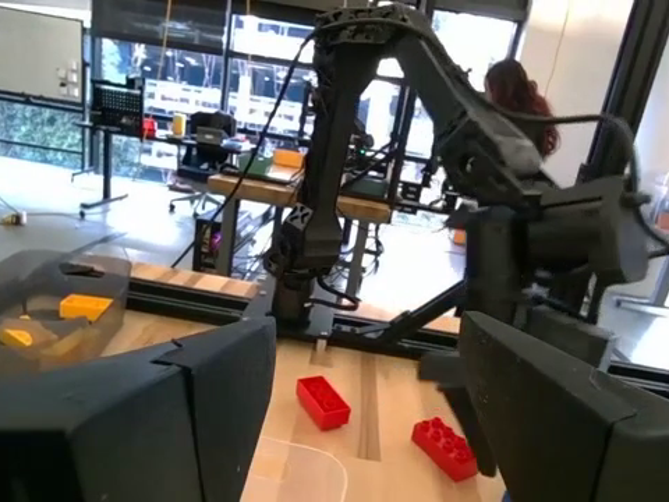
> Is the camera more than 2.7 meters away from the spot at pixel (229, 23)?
Yep
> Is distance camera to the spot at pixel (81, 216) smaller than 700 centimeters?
Yep
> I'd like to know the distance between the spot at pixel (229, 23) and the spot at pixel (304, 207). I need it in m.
~4.170 meters
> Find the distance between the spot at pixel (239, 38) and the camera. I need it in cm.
It's roughly 414.9 centimeters from the lens.
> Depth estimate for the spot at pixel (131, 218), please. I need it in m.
Approximately 3.985 meters.
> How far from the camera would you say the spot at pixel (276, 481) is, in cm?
That's 38.0 centimeters.
